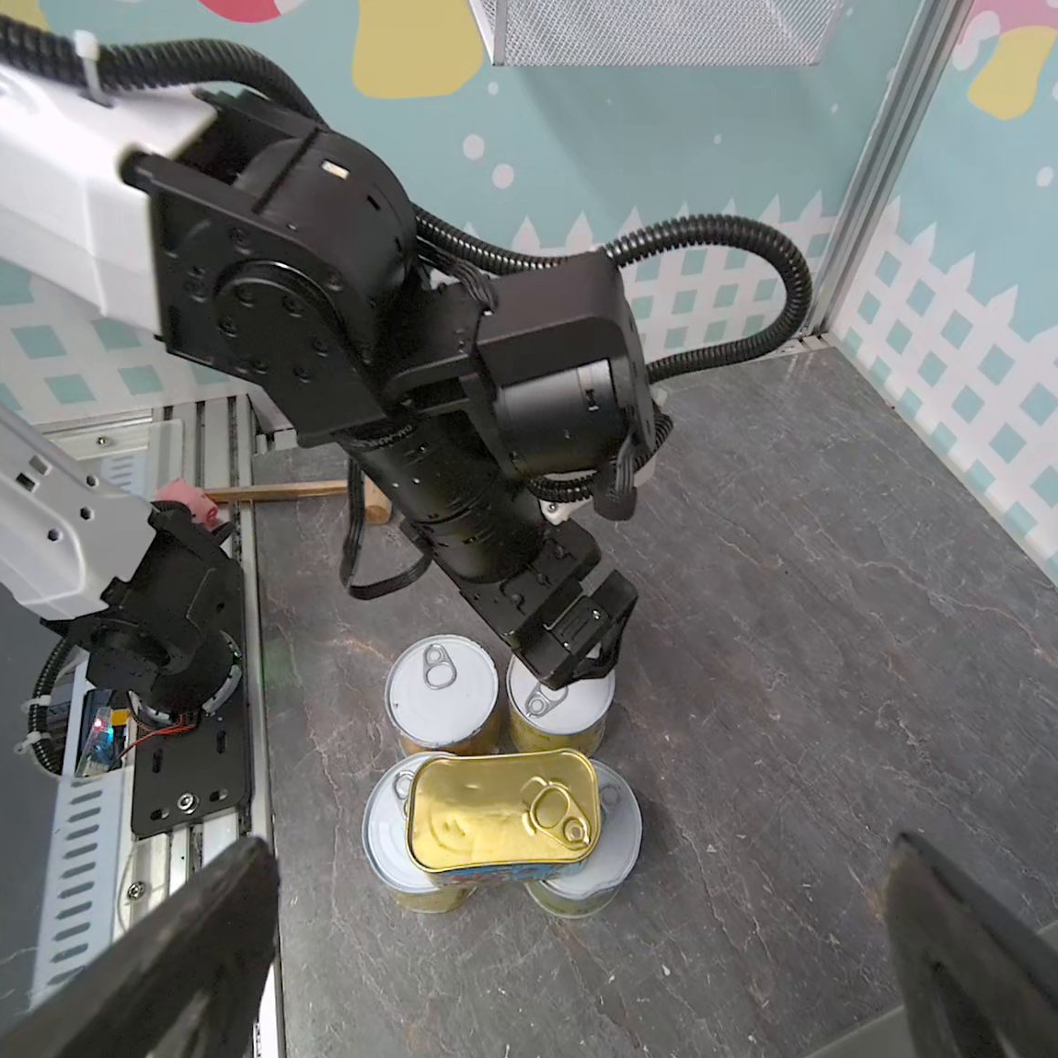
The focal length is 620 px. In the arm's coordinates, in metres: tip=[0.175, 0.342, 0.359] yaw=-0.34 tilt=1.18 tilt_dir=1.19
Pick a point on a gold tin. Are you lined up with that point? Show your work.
Gold tin: pixel (502, 812)
Going straight down, the gripper lands at: (512, 1041)
Offset right in the image: about -0.014 m
Offset up in the image: about 0.083 m
Image right, in the arm's axes = (cos(yaw), sin(yaw)) = (cos(-0.34), sin(-0.34)) = (0.943, -0.333)
Image up, in the arm's axes = (-sin(yaw), cos(yaw)) = (0.333, 0.943)
Move = offset right * image right + offset up * image up = -0.014 * (0.943, -0.333) + 0.083 * (0.333, 0.943) = (0.014, 0.083) m
New position = tip + move = (0.175, 0.342) + (0.014, 0.083) = (0.189, 0.425) m
Length of the move = sqrt(0.014^2 + 0.083^2) = 0.084 m
Lined up (within 0.02 m)? 0.084 >= 0.02, so no
